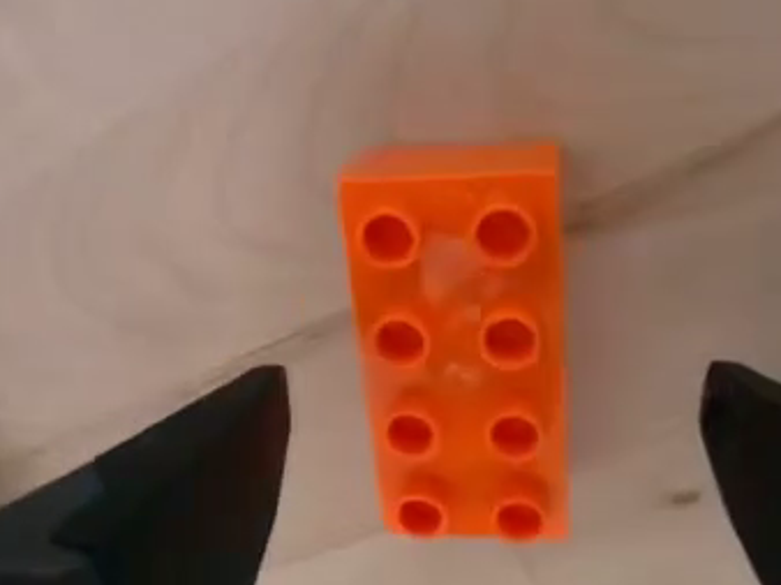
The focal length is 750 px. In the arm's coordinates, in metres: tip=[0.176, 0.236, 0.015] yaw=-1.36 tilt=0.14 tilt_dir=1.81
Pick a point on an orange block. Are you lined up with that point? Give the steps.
Orange block: at (451, 341)
Where the gripper would land: (503, 379)
Error right in the picture ≈ -0.009 m
Error up in the picture ≈ 0.006 m
Picture right, in the arm's axes = (cos(yaw), sin(yaw)) = (cos(-1.36), sin(-1.36)) = (0.209, -0.978)
Picture up, in the arm's axes = (-sin(yaw), cos(yaw)) = (0.978, 0.209)
Move = error right * picture right + error up * picture up = -0.009 * (0.209, -0.978) + 0.006 * (0.978, 0.209) = (0.004, 0.010) m
Goal = tip + move = (0.176, 0.236) + (0.004, 0.010) = (0.180, 0.246) m
Length of the move = sqrt(0.004^2 + 0.010^2) = 0.011 m
Lined up (within 0.02 m)? 0.011 < 0.02, so yes
